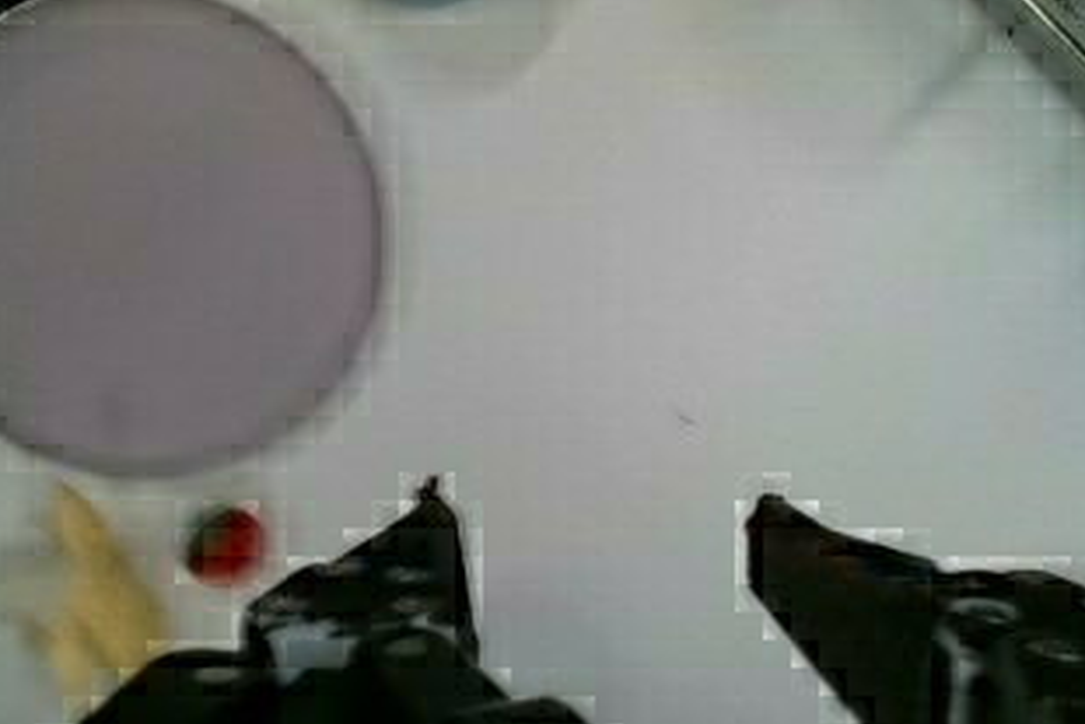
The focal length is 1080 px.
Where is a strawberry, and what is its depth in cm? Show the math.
Position in the image: (225, 540)
Endpoints: (187, 547), (264, 547)
Apparent span = 264 - 187 = 77 px
Physical span ~ 3.7 cm
Distance = focal length * physical span / apparent span = 1080 * 3.7 / 77 = 51.9 cm
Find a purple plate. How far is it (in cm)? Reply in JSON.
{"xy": [131, 232], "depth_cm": 46.8}
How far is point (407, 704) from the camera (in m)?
0.097
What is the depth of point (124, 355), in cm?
46.7
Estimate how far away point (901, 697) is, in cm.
13.4
